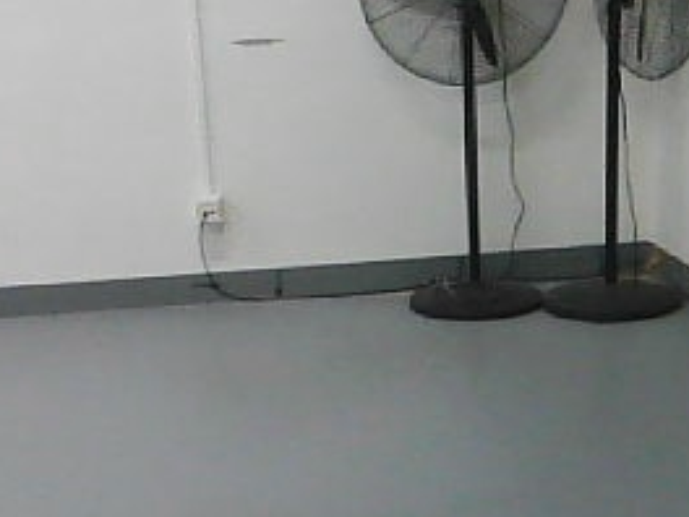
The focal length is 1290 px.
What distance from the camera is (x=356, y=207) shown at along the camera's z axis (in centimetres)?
402.2

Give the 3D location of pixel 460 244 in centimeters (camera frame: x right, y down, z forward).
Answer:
(36.5, -4.5, 405.2)

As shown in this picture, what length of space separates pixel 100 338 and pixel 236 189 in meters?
0.65

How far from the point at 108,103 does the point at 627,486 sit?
2.14 m

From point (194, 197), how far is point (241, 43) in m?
0.49

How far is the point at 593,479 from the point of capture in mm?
2510

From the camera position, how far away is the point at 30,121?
394.6 cm

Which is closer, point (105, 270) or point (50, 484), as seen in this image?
point (50, 484)

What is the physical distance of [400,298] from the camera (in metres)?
3.96

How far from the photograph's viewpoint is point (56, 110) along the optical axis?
3943mm

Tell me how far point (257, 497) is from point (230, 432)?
402mm

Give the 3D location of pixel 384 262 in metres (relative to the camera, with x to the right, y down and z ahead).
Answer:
(0.128, 0.012, 4.050)

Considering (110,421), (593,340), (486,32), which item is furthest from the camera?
(486,32)

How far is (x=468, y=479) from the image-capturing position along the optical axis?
8.343 feet

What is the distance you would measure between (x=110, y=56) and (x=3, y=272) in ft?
2.49

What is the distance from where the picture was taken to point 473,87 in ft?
12.41

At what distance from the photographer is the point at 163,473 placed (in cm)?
266.2

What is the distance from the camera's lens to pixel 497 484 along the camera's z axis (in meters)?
2.52

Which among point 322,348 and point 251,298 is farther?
point 251,298

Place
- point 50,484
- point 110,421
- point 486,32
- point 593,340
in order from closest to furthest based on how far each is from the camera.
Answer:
point 50,484
point 110,421
point 593,340
point 486,32

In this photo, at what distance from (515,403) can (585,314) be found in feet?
2.38

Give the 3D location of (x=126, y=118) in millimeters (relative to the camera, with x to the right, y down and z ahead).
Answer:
(-665, -426, 3952)

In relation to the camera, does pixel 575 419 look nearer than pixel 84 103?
Yes
